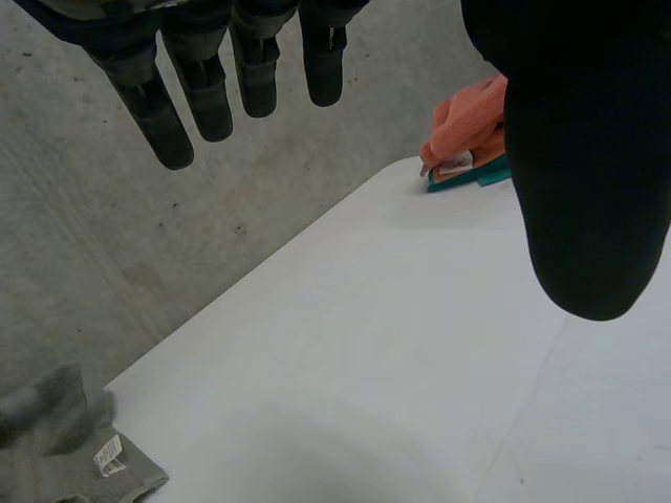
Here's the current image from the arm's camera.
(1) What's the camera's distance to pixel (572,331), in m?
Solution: 0.303m.
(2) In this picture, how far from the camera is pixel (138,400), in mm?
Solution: 505mm.
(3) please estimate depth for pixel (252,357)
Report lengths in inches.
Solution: 18.5in.
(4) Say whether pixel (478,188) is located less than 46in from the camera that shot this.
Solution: Yes.
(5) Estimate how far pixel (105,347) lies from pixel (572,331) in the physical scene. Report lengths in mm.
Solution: 594mm.
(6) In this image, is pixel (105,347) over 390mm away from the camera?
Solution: Yes.
